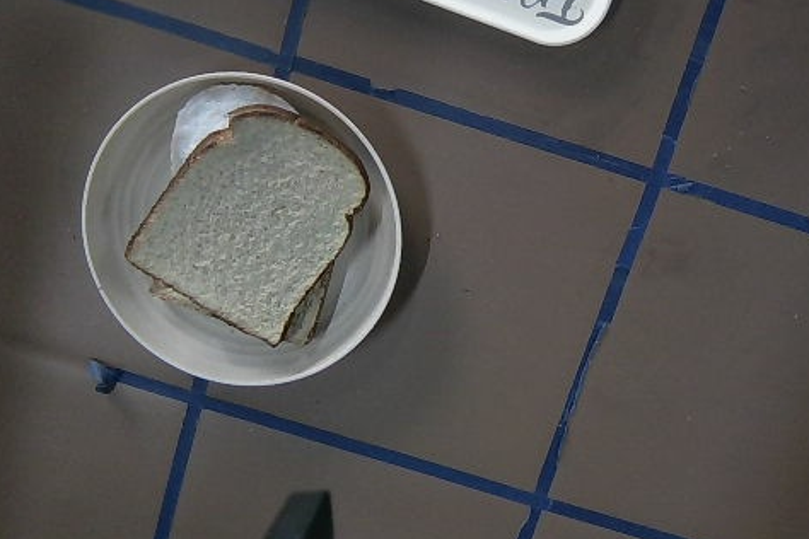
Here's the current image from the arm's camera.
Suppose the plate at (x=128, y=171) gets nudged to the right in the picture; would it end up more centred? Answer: yes
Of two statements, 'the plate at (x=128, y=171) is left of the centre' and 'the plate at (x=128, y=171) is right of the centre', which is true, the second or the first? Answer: the first
